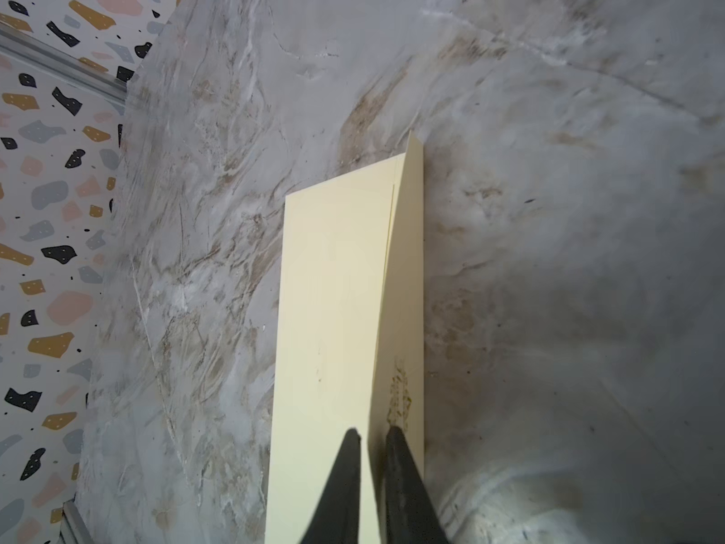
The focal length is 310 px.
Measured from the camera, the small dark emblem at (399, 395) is 11.1 cm away.
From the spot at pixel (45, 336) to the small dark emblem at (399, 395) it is 71.7 cm.
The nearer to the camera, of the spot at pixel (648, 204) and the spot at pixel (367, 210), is the spot at pixel (648, 204).
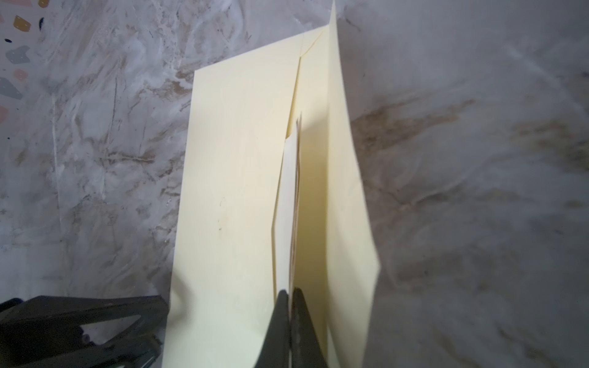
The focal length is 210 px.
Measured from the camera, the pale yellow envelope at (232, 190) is 13.5 cm away.
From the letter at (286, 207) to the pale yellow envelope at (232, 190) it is 4.1 cm.
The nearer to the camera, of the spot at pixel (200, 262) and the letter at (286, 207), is the letter at (286, 207).
